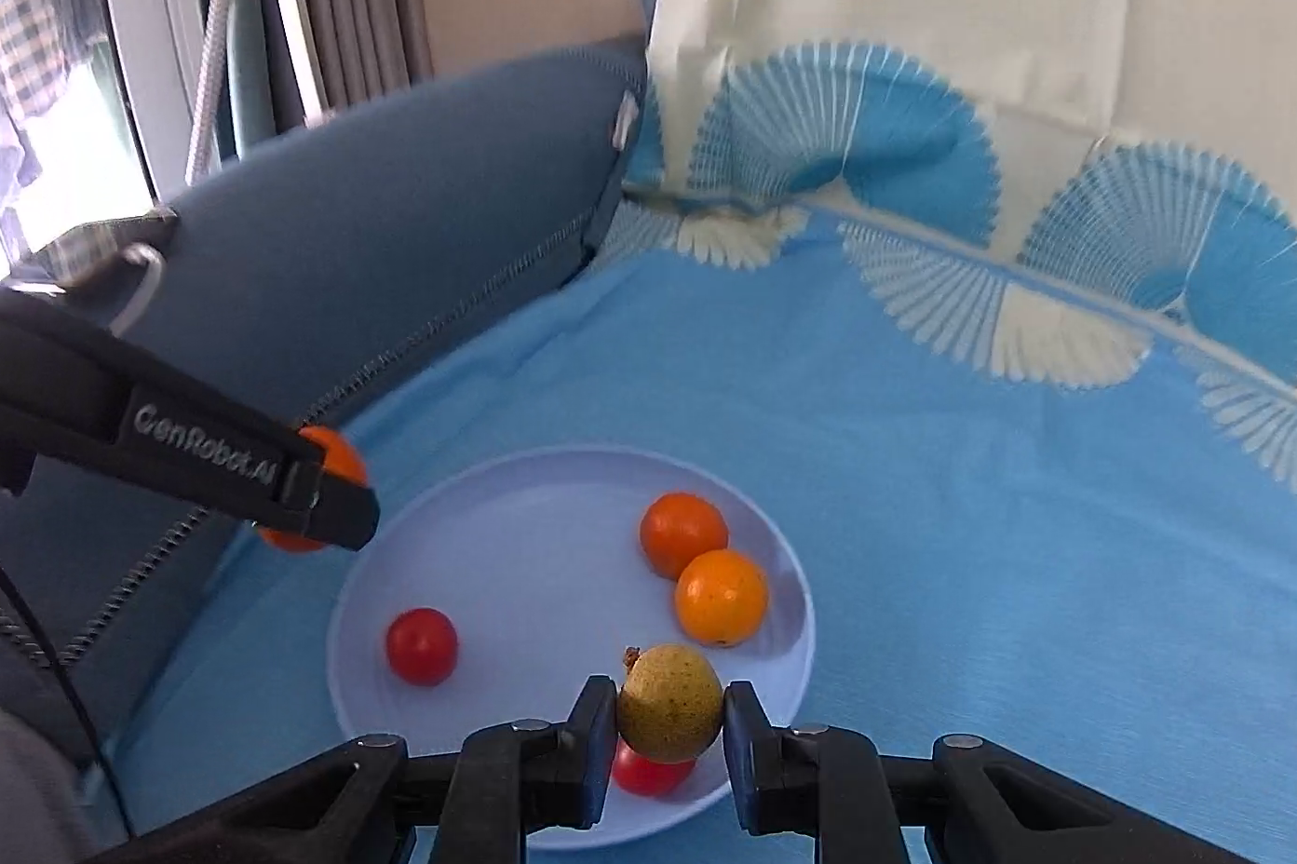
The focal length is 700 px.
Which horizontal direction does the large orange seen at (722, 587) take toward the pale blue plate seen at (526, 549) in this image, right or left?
left
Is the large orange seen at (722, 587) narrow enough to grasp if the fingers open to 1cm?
no
